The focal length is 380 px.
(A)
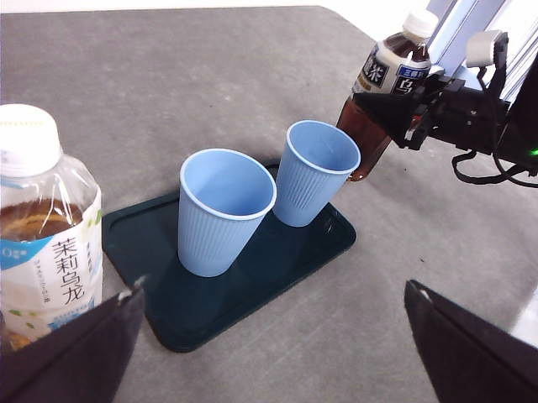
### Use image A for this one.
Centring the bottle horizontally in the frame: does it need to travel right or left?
left

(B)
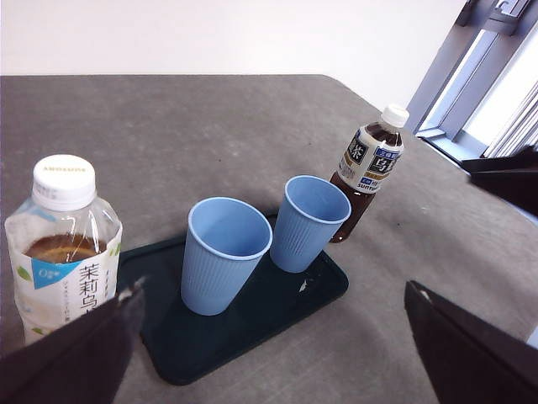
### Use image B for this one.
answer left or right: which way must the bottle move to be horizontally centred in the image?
left

